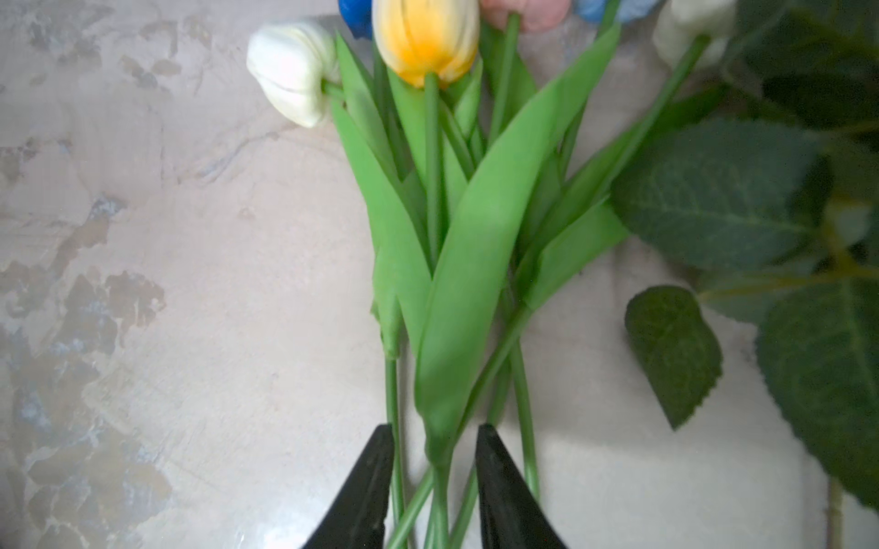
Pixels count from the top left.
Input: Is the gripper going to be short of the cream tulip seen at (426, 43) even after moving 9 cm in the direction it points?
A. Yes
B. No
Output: B.
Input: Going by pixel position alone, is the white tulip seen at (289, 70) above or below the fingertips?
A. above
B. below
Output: A.
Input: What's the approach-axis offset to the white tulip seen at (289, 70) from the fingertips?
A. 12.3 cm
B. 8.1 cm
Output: B.
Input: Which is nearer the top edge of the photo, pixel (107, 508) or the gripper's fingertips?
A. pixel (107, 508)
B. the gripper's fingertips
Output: B.
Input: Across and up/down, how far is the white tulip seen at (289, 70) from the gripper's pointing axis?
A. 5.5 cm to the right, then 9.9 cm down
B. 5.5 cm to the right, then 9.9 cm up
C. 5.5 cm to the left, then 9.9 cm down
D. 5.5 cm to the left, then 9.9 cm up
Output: D.
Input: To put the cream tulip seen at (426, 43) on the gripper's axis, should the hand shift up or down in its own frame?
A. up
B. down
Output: A.
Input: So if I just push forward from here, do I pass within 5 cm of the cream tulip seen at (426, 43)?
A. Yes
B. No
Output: B.
